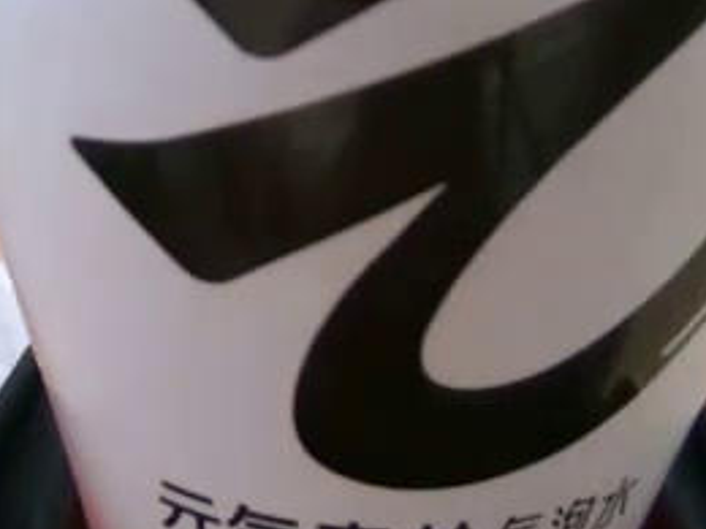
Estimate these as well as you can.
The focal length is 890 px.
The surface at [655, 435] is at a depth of 7.3 centimetres.
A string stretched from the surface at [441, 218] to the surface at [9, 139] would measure 2.9 centimetres.
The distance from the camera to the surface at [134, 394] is 6.6 centimetres.
